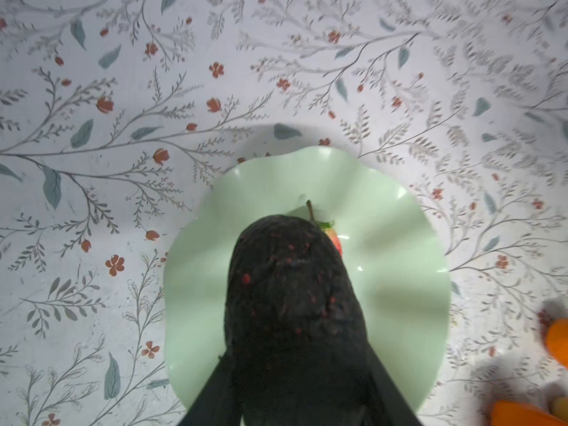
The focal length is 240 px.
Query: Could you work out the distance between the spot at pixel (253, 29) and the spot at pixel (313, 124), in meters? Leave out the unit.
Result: 0.128
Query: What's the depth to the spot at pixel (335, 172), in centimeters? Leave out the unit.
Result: 20.6
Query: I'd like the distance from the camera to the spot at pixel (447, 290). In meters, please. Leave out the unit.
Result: 0.194
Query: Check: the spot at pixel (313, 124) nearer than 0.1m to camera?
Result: nope
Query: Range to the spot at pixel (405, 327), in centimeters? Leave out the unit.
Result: 20.4
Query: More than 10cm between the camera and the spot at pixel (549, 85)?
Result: yep
